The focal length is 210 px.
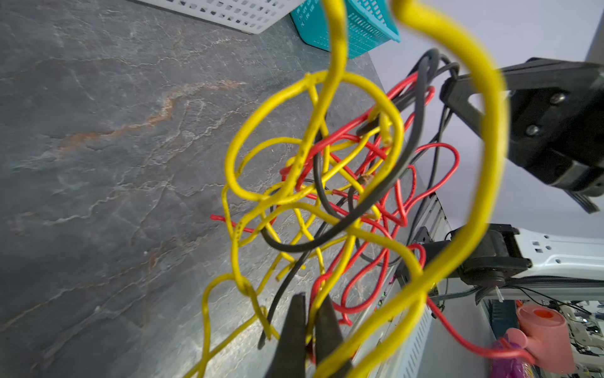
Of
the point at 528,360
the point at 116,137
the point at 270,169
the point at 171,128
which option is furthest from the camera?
the point at 528,360

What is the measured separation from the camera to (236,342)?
16.4 cm

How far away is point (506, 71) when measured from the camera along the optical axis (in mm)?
149

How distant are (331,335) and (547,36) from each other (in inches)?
29.32

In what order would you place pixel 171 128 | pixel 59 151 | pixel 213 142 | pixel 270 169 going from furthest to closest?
pixel 270 169
pixel 213 142
pixel 171 128
pixel 59 151

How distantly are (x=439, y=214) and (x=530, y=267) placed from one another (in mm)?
345

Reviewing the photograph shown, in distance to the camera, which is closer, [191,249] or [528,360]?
[191,249]

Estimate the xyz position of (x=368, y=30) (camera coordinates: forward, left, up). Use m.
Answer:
(0.383, -0.113, 0.262)

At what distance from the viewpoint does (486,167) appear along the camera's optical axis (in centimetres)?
4.4

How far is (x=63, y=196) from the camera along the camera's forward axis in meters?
0.125

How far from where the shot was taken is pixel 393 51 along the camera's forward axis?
0.622 metres

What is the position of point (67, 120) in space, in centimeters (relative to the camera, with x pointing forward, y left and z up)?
(13.6, 15.3, 3.9)

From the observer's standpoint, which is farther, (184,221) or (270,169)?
(270,169)

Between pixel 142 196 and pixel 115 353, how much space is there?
3.47 inches

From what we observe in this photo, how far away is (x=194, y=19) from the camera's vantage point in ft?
0.750

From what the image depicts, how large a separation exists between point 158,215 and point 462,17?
2.480 ft

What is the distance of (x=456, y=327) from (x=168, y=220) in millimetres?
583

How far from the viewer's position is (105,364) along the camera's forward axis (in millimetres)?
117

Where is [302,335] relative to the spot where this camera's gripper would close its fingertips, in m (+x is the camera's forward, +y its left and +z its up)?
(-0.025, 0.000, 0.005)

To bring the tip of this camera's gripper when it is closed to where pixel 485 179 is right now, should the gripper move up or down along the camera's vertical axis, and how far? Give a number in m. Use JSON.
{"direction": "up", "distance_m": 0.052}

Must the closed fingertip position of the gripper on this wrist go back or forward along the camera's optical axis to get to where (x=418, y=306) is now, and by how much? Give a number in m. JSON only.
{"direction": "back", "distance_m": 0.030}

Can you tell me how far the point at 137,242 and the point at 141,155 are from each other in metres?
0.060

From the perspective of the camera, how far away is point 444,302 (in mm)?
453

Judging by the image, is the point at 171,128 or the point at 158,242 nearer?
the point at 158,242

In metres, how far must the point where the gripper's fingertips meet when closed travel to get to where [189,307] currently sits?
0.104

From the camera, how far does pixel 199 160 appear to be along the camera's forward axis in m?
0.187

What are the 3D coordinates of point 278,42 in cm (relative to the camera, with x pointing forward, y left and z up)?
(32.4, 4.1, 20.5)
